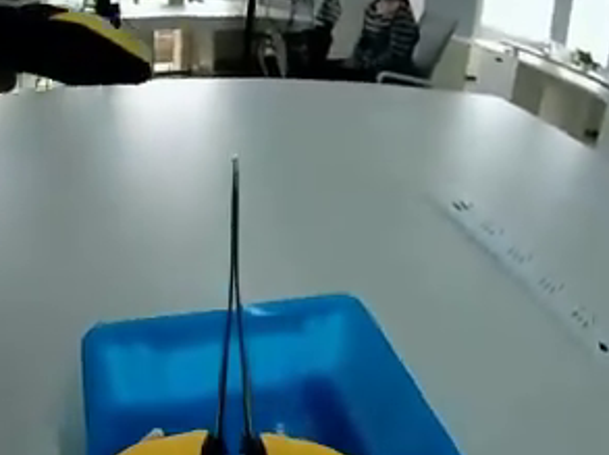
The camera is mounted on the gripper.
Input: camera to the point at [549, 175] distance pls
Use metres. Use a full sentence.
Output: The point at [549, 175] sits 0.567 metres from the camera.
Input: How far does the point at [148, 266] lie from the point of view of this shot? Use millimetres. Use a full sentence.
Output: Along the camera's viewing axis, the point at [148, 266] is 275 millimetres out.
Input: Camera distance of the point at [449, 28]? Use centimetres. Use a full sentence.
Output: From the viewpoint of this photo, the point at [449, 28] is 199.3 centimetres away.
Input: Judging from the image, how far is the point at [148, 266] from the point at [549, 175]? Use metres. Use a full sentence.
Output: The 3D distance between the point at [148, 266] and the point at [549, 175] comes to 0.556 metres.
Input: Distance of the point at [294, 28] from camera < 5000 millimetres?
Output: Yes.
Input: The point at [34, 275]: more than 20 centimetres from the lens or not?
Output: Yes.
